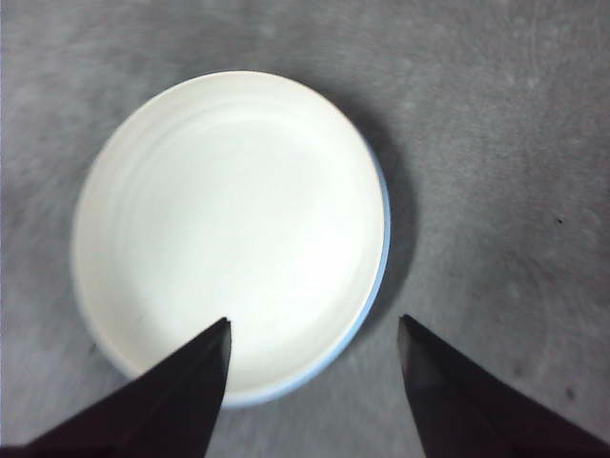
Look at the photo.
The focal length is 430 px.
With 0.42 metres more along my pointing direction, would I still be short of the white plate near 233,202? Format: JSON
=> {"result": false}
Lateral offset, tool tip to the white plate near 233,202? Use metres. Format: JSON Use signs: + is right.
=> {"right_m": -0.053}
